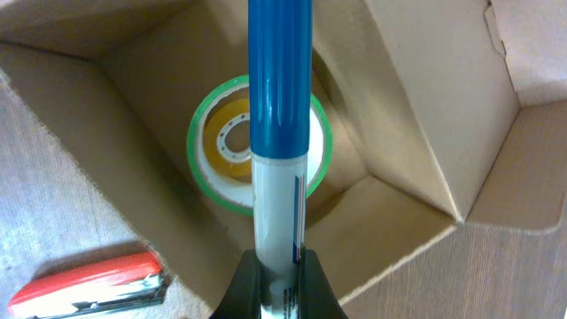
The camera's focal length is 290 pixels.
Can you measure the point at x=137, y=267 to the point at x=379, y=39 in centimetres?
22.3 cm.
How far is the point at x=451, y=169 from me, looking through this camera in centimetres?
15.6 cm.
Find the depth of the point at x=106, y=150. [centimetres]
14.0 cm.
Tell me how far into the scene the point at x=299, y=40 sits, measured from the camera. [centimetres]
6.5 cm.
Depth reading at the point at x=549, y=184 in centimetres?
14.9 cm.
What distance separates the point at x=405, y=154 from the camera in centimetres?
17.0 cm.
